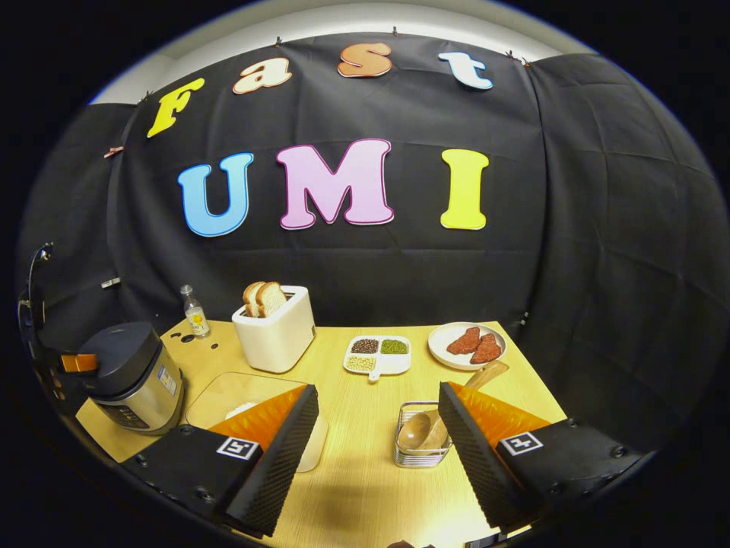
true distance the small bottle at x=194, y=312 to the white toaster at x=272, y=335: 370 mm
pixel x=424, y=224 vs the white toaster at x=272, y=335 farther: pixel x=424, y=224
camera range to the small bottle at x=194, y=312: 625 mm
nearer of pixel x=469, y=441 and pixel x=396, y=345: pixel x=469, y=441
pixel x=206, y=282 or pixel x=344, y=417 farther away: pixel x=206, y=282
pixel x=567, y=208 depth (from camera): 662 mm
estimated 3D distance, pixel x=567, y=208 to pixel x=206, y=282: 1402 mm
